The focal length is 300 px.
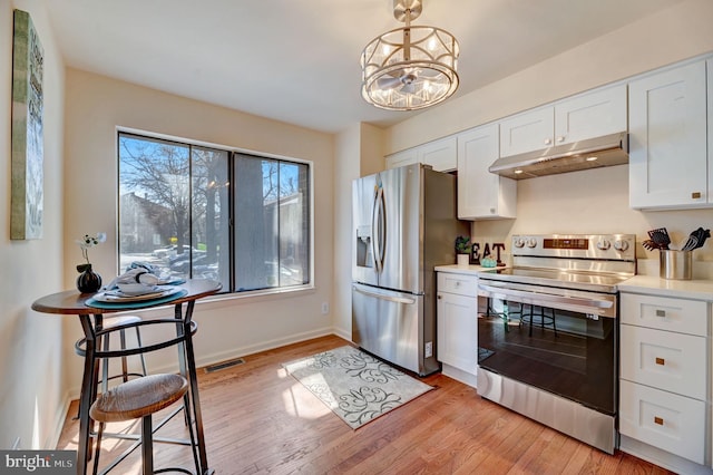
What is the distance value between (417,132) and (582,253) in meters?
1.94

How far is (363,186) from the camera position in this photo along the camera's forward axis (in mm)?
3145

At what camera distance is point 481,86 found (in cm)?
265

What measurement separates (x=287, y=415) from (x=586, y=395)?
75.9 inches

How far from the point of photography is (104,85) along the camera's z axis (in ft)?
8.01

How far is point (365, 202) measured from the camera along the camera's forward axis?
10.2ft

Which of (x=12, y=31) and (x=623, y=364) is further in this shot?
(x=623, y=364)

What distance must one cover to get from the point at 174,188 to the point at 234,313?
4.47ft

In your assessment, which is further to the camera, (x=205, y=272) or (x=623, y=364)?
(x=205, y=272)

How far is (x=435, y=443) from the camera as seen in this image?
1818 millimetres

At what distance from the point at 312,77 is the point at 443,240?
185 cm

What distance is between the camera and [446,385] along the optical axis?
8.29 ft

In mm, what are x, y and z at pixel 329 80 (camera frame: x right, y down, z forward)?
(-237, -1359, 2572)

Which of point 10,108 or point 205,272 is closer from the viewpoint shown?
point 10,108

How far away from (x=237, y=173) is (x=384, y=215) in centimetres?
165

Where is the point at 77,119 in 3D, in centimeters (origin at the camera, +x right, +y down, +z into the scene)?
(-220, -93, 233)

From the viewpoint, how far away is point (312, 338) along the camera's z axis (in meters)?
3.63

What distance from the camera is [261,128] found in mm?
3293

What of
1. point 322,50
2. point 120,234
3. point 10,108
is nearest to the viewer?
point 10,108

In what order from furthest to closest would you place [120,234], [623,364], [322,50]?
[120,234], [322,50], [623,364]

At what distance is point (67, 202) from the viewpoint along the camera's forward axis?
229 centimetres

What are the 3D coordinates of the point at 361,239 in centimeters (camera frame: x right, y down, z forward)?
(5, 2, 319)

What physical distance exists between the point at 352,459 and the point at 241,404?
1013 mm
